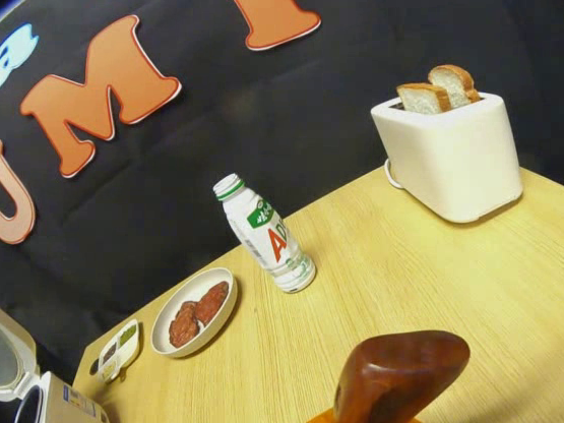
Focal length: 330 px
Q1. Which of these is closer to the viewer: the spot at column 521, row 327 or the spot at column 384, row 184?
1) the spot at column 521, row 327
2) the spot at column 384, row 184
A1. 1

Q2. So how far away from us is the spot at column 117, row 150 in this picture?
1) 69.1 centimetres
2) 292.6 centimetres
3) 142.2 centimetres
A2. 1

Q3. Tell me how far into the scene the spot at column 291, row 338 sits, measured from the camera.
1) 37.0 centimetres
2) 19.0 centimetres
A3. 1

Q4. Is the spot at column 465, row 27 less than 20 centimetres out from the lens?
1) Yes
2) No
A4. 2

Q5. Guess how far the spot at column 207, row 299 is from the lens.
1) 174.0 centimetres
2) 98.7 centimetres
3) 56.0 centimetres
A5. 3

